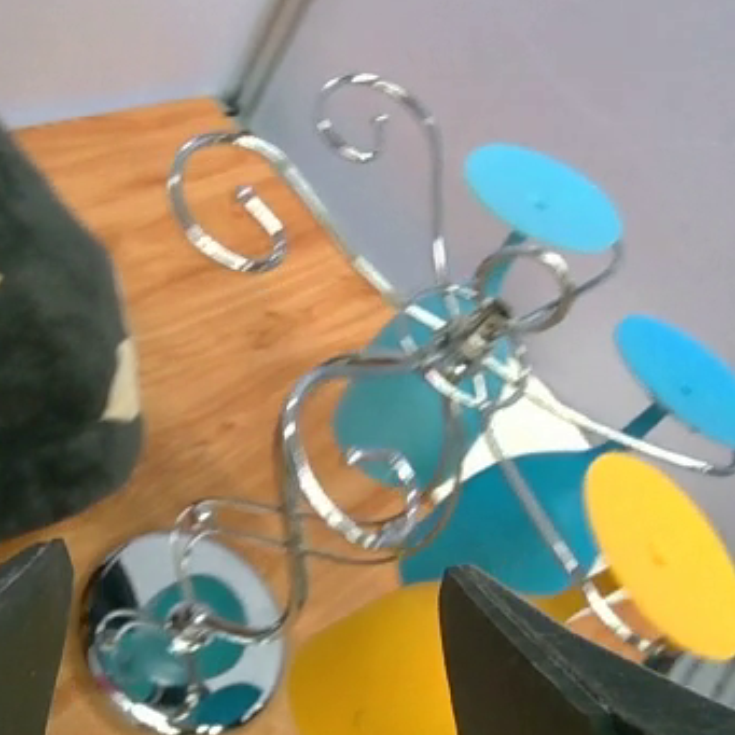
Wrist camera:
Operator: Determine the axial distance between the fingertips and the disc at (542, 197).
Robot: About 25.3 centimeters, forward only.
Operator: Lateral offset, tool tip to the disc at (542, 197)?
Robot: Estimate: 12.2 centimeters right.
